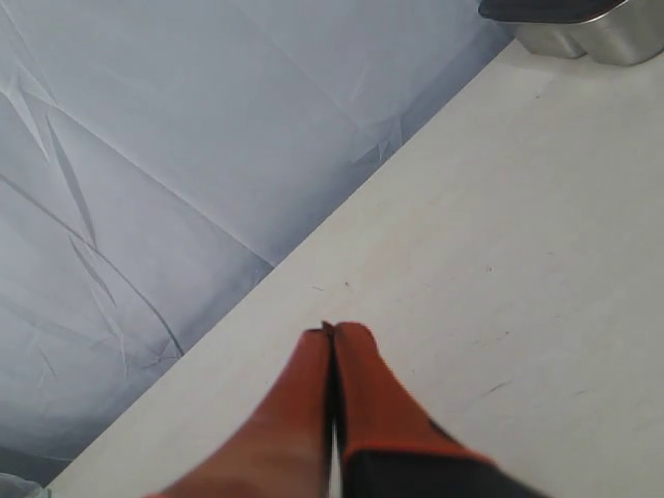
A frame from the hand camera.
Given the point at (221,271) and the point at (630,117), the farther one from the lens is the point at (221,271).
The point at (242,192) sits 29 inches from the camera.
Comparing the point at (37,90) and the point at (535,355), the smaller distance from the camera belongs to the point at (535,355).
